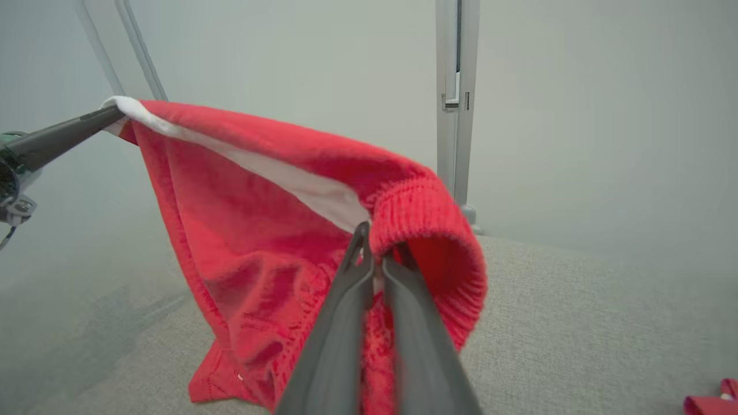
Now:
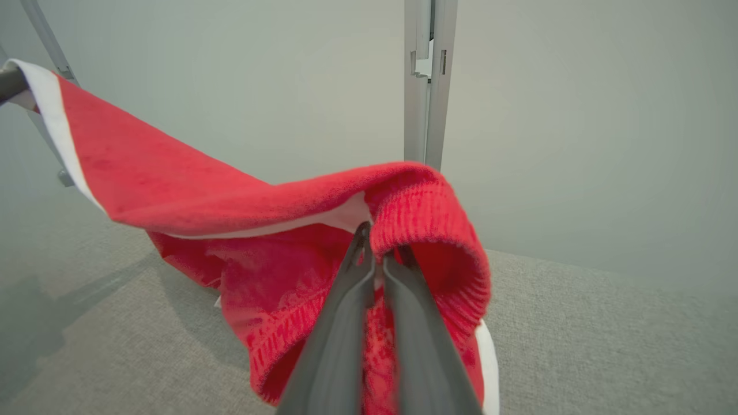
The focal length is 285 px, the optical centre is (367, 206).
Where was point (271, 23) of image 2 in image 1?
[333, 77]
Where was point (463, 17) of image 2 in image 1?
[480, 66]
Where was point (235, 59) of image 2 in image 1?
[304, 103]
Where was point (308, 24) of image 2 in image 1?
[361, 77]
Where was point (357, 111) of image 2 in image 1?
[399, 140]
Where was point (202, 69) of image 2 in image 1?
[277, 112]
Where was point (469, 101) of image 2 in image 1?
[489, 128]
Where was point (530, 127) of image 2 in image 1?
[542, 147]
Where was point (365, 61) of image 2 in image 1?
[405, 102]
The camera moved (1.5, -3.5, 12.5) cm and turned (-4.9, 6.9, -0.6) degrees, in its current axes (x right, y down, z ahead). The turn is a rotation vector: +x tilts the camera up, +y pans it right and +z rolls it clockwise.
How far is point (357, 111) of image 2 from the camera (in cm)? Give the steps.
In image 1: (399, 140)
Lens distortion: small
Corrected for the turn = (399, 140) rotated by (4.9, -6.9, 0.6) degrees = (366, 114)
Parallax in x = 366 - 357 = 9 px, too small to triangulate
Depth: about 51.7 cm
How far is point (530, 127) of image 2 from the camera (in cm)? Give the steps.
In image 1: (542, 147)
Lens distortion: small
Corrected for the turn = (542, 147) rotated by (4.9, -6.9, 0.6) degrees = (501, 127)
Parallax in x = 501 - 530 = -29 px
Pixels from centre = 501 - 367 = 134 px
Depth = (focal length * move right - pixels from centre * move ahead) / parallax = (285 * 1.5 - 134 * 12.5) / (-29) = (427.5 - 1675) / (-29) = -1247.5 / (-29) = 43.0 cm
